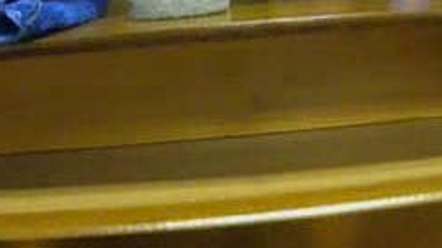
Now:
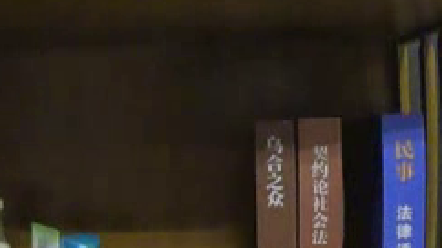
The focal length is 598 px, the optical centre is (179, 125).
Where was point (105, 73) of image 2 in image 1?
out of view
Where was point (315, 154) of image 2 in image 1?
out of view
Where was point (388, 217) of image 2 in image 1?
out of view
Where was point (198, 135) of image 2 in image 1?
out of view
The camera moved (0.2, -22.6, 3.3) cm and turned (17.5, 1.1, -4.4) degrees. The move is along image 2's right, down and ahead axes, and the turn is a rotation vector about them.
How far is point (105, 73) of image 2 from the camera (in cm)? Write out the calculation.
Match in image 1: out of view, so can't triangulate
Depth ≈ 69.6 cm
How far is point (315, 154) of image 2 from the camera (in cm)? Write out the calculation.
Match in image 1: out of view, so can't triangulate
Depth ≈ 51.7 cm
